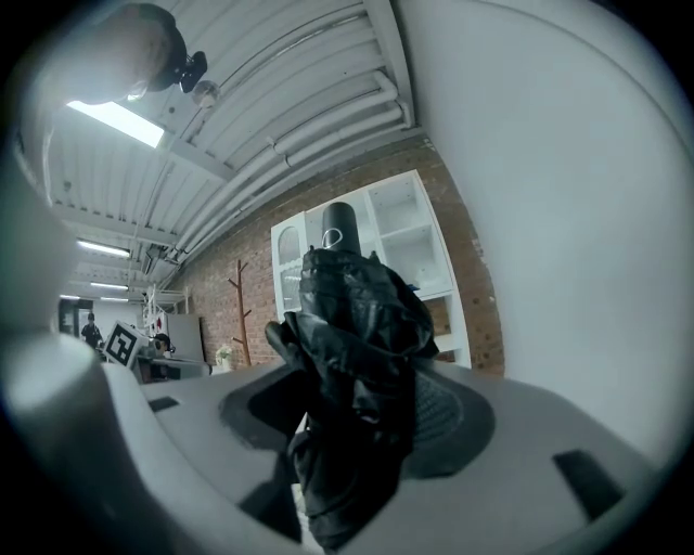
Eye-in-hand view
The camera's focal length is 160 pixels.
Checking pixel [495, 263] against pixel [274, 254], the one with less depth is pixel [495, 263].
Checking pixel [291, 178] against pixel [365, 247], the one with less depth is pixel [365, 247].
Checking pixel [485, 305] against pixel [253, 241], the one with less depth is pixel [485, 305].
The range from the camera to pixel [492, 307] is 823 mm.
